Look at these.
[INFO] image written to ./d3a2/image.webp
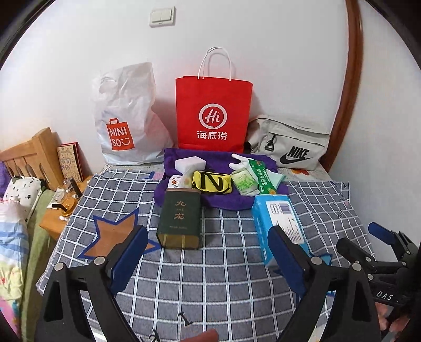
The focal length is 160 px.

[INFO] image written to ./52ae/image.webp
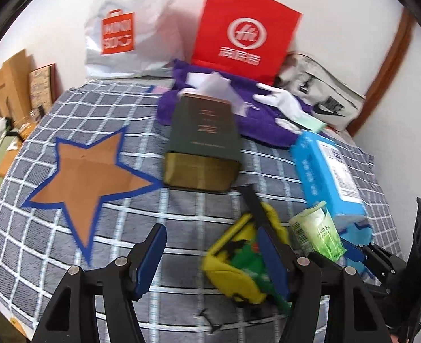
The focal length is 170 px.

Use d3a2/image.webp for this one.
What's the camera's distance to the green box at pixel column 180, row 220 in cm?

About 29.5 cm

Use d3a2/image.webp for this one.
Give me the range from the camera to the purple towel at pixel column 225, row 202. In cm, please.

About 38.1 cm

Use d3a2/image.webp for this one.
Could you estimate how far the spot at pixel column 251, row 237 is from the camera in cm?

About 34.2 cm

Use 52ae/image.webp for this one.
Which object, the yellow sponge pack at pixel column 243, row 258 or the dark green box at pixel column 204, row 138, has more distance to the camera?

The dark green box

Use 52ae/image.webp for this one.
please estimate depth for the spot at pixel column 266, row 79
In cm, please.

About 40.8 cm

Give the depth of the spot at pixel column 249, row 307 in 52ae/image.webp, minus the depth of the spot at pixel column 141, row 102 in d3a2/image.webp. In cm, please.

-23.1 cm

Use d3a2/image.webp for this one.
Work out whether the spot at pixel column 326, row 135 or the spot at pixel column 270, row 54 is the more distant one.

The spot at pixel column 326, row 135

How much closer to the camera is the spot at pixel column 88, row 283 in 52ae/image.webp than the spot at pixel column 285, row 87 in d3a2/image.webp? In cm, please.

44.6 cm

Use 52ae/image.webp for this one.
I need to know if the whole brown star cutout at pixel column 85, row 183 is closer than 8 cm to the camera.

Nope

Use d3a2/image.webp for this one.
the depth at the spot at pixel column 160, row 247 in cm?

About 30.8 cm

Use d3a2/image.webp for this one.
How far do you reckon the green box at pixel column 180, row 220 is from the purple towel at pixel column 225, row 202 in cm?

About 13.0 cm

